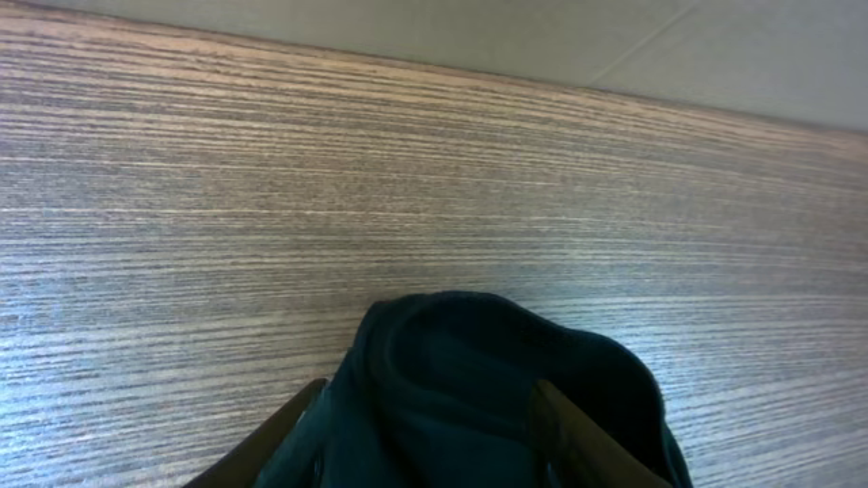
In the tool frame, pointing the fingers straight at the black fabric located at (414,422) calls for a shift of 0.6 centimetres to the left and 3.8 centimetres down.
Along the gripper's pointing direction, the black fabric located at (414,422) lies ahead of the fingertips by 2.8 centimetres.
